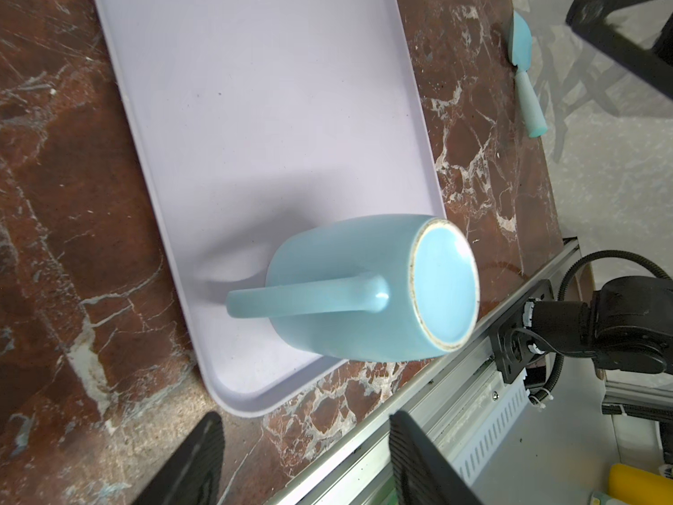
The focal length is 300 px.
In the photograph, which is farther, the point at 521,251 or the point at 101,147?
the point at 521,251

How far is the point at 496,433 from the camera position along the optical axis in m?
0.37

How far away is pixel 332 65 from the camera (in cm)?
26.1

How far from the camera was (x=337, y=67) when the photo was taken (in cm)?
26.5

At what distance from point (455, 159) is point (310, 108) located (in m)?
0.22

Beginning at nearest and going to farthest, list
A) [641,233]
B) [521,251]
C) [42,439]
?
[42,439], [521,251], [641,233]

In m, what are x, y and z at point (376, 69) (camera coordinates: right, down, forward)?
(0.037, -0.165, 0.299)

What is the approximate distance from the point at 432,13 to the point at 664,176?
0.49m

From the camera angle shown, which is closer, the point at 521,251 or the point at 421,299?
the point at 421,299

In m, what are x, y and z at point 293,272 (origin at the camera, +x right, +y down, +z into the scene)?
(-0.026, 0.011, 0.174)

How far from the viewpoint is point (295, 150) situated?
22.6 cm

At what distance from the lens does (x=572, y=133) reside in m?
0.63

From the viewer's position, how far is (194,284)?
0.17 metres

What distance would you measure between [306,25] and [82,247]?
0.23 m

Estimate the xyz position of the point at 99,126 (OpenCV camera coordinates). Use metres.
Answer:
(-0.126, -0.062, 0.147)

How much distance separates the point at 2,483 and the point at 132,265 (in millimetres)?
98

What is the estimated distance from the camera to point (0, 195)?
120 millimetres

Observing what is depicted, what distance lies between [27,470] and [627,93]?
844 mm

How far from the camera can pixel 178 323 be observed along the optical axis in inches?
6.38

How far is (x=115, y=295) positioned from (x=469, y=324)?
0.18m

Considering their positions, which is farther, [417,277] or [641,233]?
[641,233]

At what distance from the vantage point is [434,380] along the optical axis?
31.1 centimetres

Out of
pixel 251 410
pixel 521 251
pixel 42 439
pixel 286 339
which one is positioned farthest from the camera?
pixel 521 251
